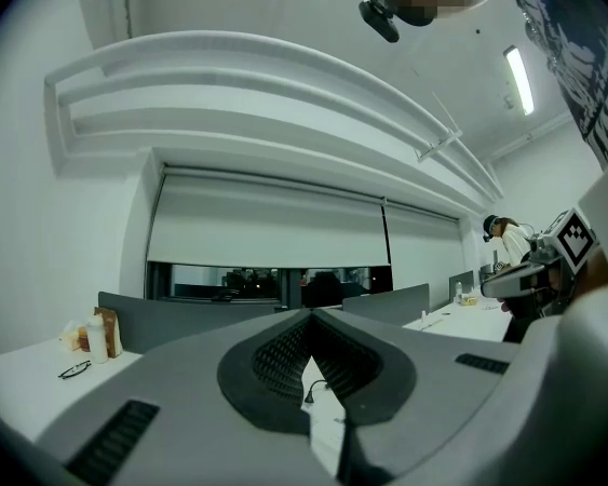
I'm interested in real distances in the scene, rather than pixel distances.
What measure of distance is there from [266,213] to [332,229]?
1.564 feet

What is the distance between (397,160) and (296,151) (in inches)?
33.38

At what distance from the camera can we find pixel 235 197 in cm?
97.0

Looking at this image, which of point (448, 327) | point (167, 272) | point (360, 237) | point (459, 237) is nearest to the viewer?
point (448, 327)

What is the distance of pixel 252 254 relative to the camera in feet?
3.11

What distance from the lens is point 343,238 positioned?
118.1cm

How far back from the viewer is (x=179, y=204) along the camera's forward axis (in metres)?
0.84

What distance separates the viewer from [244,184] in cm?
100.0

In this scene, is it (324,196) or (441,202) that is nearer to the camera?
(324,196)

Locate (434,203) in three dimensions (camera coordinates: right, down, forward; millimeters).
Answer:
(1441, -416, 1468)

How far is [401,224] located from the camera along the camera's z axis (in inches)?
56.26

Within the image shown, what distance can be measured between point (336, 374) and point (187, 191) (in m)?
1.16

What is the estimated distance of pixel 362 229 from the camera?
1.25 m

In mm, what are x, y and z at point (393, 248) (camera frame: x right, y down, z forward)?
(796, 61, 1338)

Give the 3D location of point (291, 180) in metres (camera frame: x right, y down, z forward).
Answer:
(-0.092, -0.430, 1.076)

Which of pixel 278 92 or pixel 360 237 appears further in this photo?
pixel 360 237

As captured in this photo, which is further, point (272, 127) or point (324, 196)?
point (324, 196)

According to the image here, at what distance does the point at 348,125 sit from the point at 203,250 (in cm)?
128.2

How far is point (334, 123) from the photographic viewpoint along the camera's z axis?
95.7 centimetres

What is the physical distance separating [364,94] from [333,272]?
1164 mm

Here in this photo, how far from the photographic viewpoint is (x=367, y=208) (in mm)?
1317

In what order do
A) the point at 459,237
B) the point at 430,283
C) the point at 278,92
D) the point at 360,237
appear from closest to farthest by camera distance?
the point at 278,92, the point at 360,237, the point at 430,283, the point at 459,237

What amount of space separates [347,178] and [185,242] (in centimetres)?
113.1
